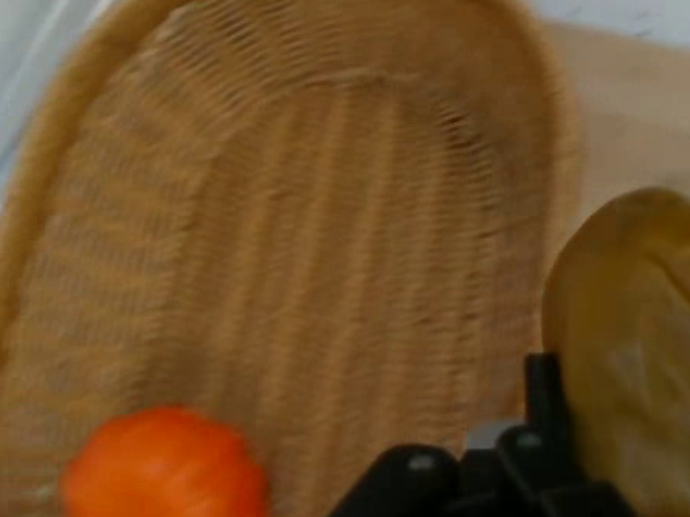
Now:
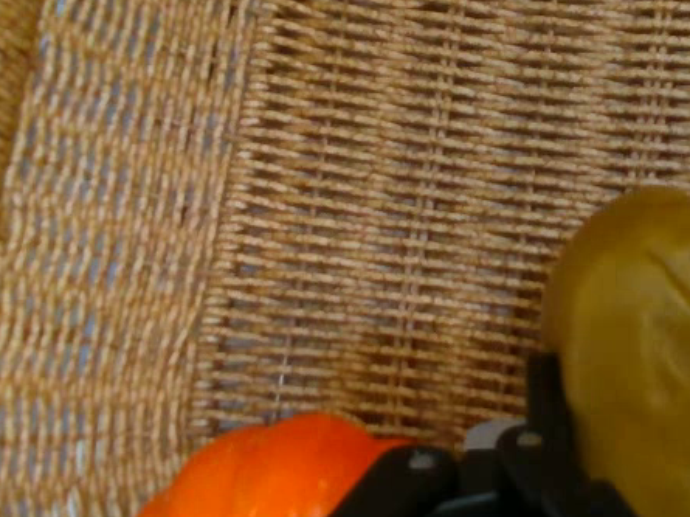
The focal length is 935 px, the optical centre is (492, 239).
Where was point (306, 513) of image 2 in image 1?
[135, 455]
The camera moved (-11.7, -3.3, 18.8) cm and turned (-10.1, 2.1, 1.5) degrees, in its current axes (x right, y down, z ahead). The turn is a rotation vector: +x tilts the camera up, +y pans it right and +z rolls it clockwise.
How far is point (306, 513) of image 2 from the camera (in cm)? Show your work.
Match in image 1: (135, 455)
Lens distortion: small
With the camera's turn undone = (135, 455) rotated by (10.1, -2.1, -1.5) degrees = (108, 298)
Parallax in y = 298 − 513 = -215 px
Pixels from centre = 298 − 239 = 59 px
Depth = (focal length × move down − pixels from centre × move ahead) / parallax = (935 × (-3.3) − 59 × 18.8) / (-215) = (-3085.5 − 1109.2) / (-215) = -4194.7 / (-215) = 19.5 cm
